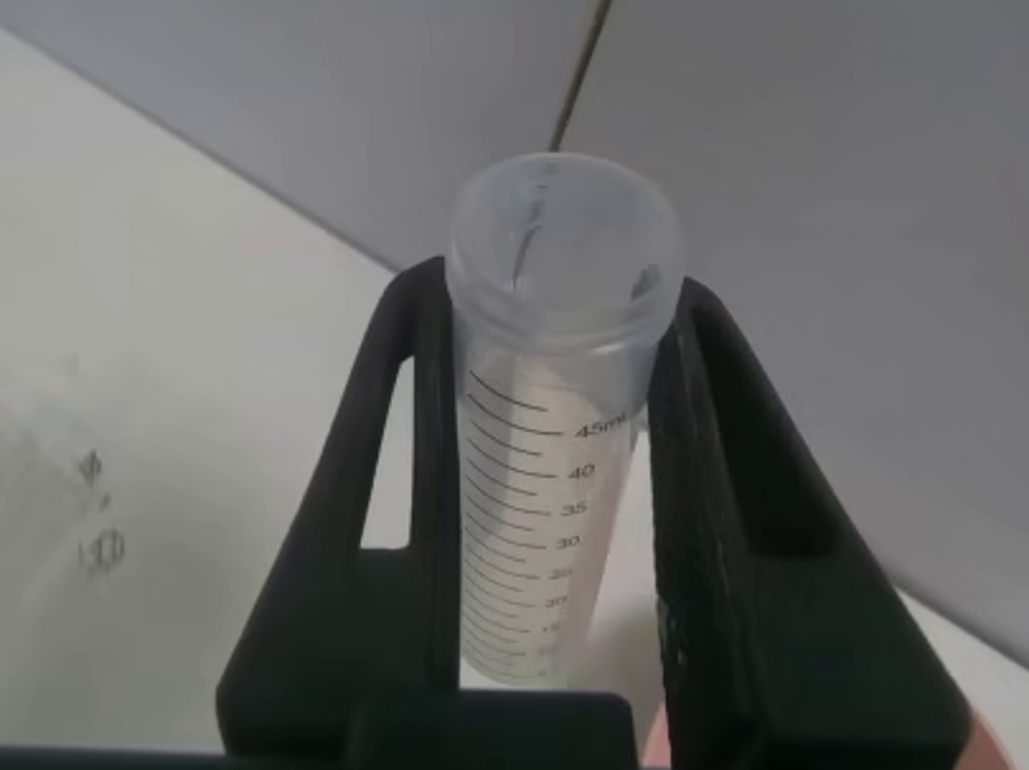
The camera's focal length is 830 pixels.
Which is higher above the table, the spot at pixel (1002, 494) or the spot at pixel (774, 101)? The spot at pixel (774, 101).
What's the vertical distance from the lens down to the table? 37.6 centimetres.
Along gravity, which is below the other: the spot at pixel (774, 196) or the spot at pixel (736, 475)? The spot at pixel (774, 196).
